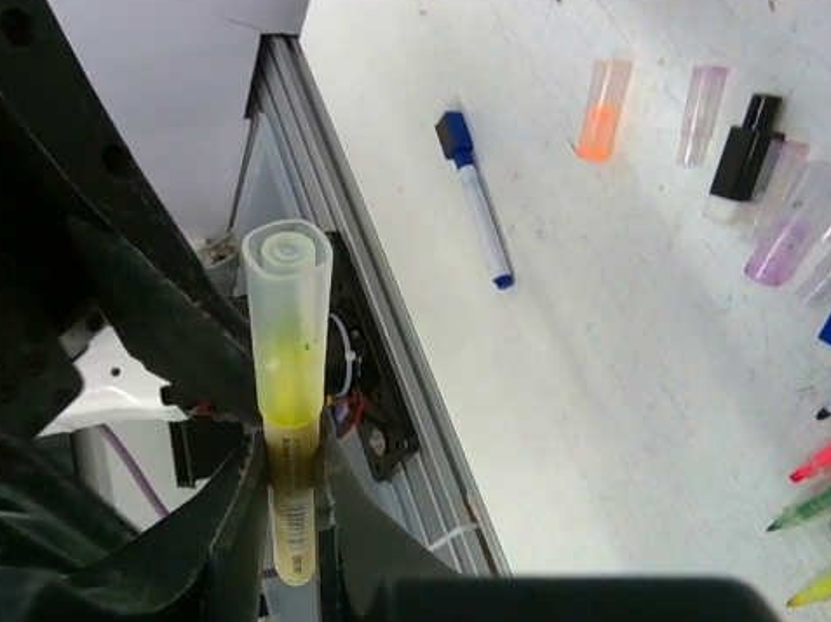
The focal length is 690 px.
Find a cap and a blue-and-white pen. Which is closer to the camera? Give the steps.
Cap: pixel (610, 72), depth ~ 27.4 cm
Blue-and-white pen: pixel (452, 129), depth ~ 37.1 cm
Depths: 27.4 < 37.1
Answer: cap
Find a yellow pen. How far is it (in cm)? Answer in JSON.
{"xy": [828, 589], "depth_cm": 21.6}
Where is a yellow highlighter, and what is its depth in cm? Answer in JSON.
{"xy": [290, 255], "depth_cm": 9.8}
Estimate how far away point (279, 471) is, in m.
0.14
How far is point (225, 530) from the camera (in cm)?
9.4
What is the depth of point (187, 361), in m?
0.17
